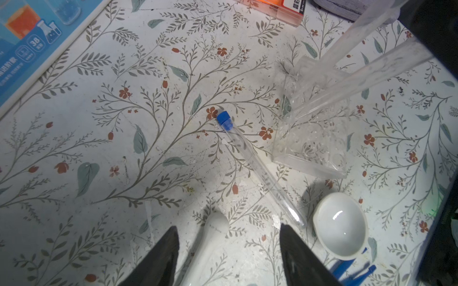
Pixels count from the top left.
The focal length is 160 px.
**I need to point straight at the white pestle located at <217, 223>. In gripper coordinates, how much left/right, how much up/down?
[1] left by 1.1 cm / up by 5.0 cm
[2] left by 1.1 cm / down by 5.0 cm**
2

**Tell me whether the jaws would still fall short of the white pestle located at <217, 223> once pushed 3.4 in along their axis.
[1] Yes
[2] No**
2

